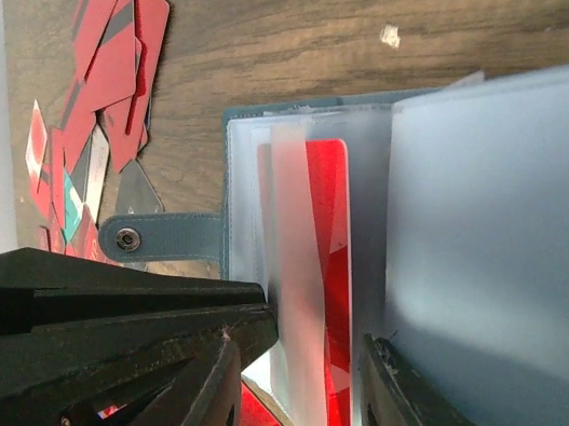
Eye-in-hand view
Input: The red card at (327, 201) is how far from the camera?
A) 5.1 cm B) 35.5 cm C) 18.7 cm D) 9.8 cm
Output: D)
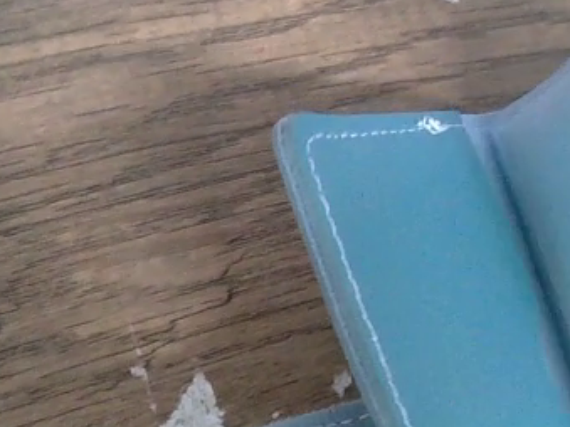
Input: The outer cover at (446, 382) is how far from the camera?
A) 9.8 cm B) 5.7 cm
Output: A)
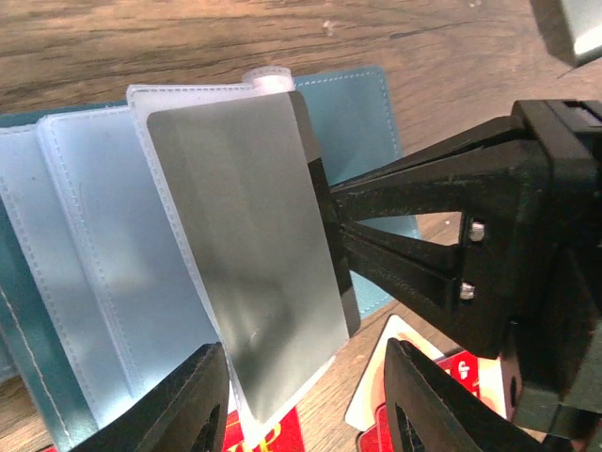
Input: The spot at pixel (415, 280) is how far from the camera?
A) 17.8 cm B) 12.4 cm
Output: B)
